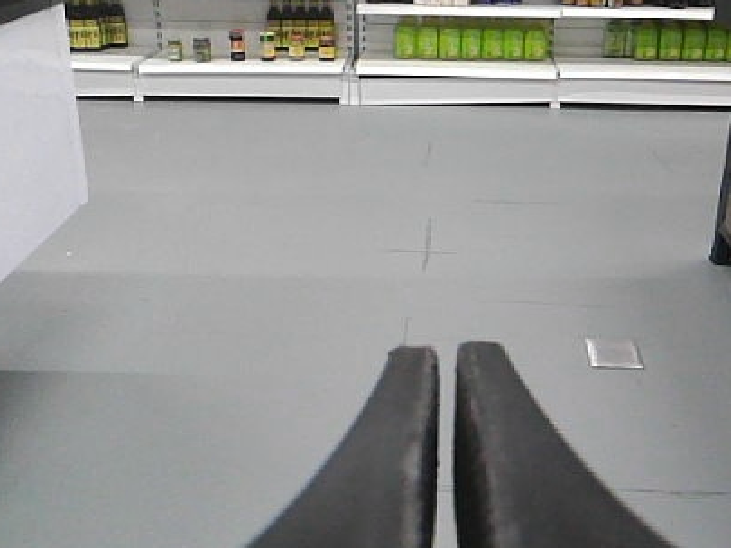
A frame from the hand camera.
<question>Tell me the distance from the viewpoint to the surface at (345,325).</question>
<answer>Approx. 2.10 meters</answer>
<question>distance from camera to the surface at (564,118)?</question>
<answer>Approx. 3.65 meters</answer>
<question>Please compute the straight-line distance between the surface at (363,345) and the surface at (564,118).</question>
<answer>Approx. 2.00 meters</answer>
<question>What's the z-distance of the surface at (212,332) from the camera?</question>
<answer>Approx. 2.09 meters</answer>
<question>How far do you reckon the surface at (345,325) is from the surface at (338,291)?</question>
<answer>Approx. 0.18 meters</answer>
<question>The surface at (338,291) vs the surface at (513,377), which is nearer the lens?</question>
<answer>The surface at (513,377)</answer>
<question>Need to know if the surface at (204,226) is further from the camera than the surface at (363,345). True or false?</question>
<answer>True</answer>
